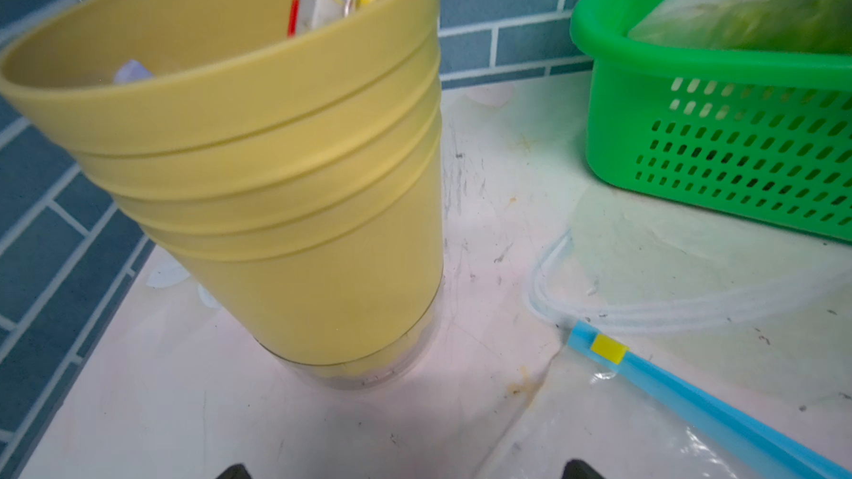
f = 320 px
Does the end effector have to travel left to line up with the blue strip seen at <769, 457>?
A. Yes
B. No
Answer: B. No
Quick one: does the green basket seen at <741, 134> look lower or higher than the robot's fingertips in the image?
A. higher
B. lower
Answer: A. higher
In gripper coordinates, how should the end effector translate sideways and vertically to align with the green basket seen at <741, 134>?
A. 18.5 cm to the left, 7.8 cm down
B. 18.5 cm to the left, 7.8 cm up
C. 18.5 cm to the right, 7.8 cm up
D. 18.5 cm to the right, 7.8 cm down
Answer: C. 18.5 cm to the right, 7.8 cm up
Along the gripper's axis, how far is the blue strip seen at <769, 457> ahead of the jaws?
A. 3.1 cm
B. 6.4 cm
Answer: A. 3.1 cm
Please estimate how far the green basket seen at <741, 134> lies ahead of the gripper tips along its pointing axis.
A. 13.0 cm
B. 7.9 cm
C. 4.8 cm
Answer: A. 13.0 cm
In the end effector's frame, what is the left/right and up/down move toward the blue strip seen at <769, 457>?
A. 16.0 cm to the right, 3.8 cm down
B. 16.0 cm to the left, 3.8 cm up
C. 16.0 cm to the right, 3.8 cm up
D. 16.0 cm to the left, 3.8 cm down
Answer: A. 16.0 cm to the right, 3.8 cm down
